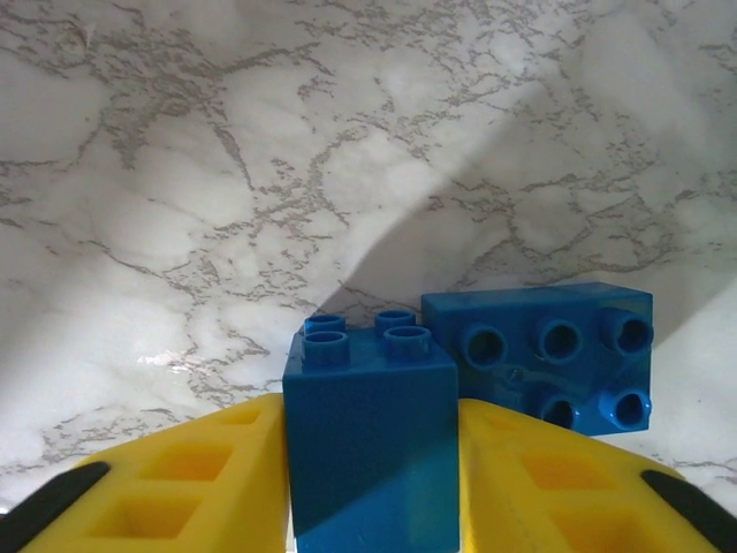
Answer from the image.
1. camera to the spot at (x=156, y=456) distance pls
0.067 m
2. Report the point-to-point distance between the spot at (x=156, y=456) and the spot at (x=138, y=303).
0.048 m
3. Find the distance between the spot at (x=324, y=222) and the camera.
0.107 m
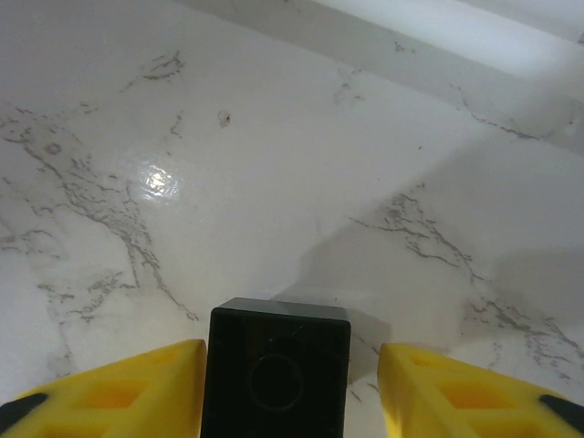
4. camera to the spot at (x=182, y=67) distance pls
0.112 m
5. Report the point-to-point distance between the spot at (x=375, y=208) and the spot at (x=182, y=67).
0.074 m
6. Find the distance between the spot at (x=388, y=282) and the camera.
0.101 m
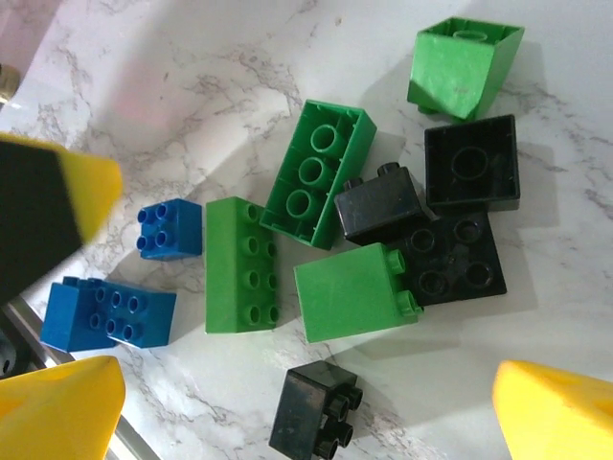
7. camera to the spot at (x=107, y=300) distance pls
0.227 m
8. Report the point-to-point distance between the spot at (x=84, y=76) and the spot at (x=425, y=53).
0.305 m
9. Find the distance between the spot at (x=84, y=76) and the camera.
0.325 m
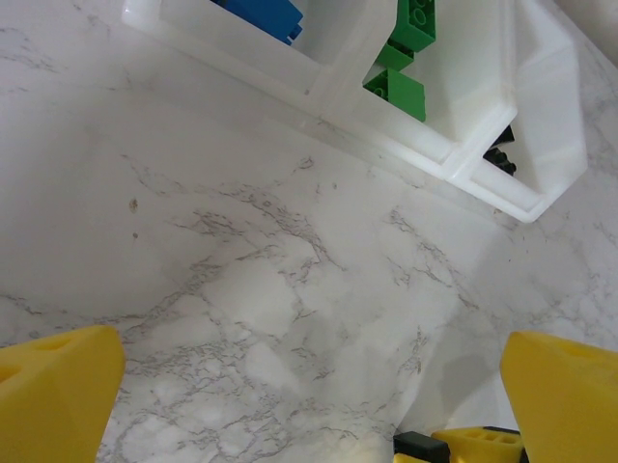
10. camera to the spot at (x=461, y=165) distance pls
0.289 m
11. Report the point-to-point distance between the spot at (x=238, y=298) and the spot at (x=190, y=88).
0.130 m
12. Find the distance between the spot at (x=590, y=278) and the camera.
0.461 m
